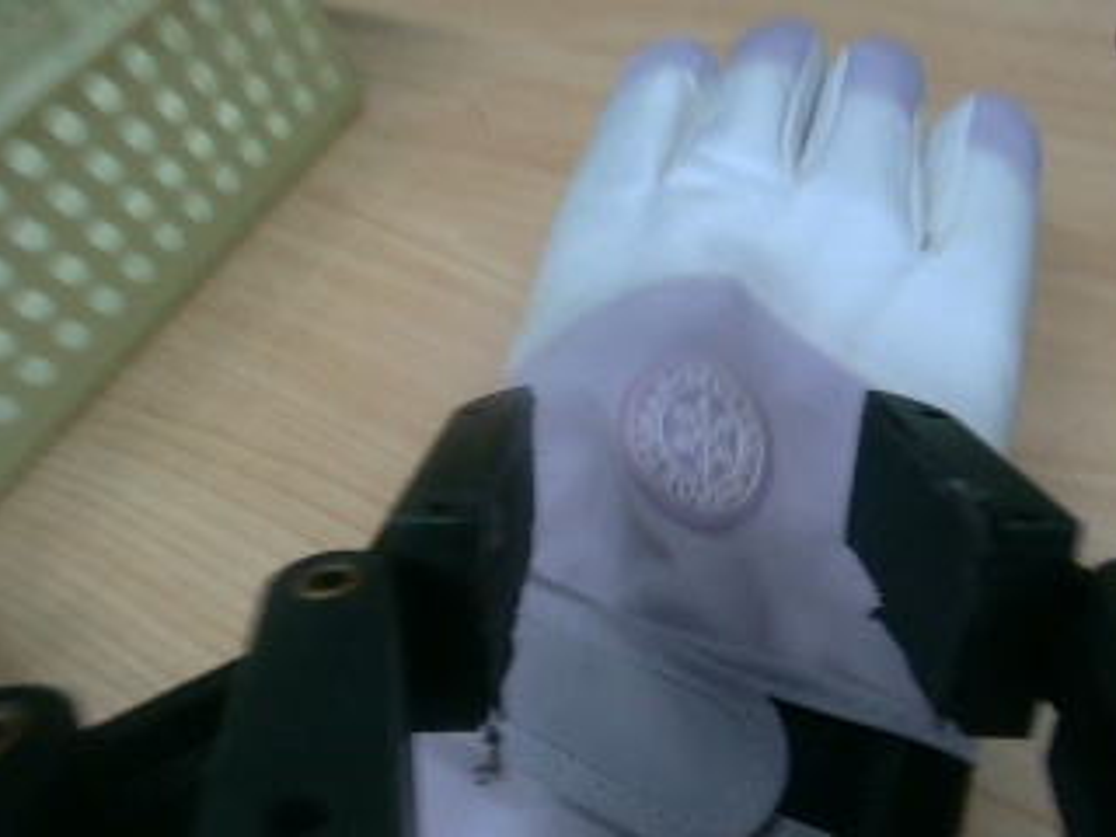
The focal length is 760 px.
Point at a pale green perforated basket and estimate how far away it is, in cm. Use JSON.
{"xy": [106, 127], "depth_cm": 22.8}
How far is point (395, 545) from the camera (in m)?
0.071
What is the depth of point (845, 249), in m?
0.136
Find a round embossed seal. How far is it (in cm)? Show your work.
Location: (695, 420)
Opposite edges: (631, 454), (766, 434)
Size in the image = sqrt((766 - 631)**2 + (454 - 434)**2) = 136 px
Real size ~ 2.0 cm
Depth = focal length * real size / size in the image = 760 * 2.0 / 136 = 11.2 cm
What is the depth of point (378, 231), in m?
0.277
